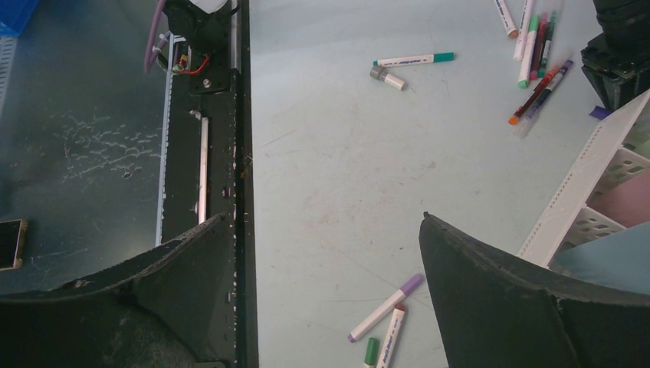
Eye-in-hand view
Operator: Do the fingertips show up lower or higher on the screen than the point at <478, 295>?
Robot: higher
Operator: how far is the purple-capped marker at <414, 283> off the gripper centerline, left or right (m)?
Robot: 0.114 m to the right
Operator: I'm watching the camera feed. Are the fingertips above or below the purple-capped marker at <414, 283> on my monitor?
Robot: above
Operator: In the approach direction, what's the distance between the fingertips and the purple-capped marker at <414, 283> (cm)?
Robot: 8.8 cm
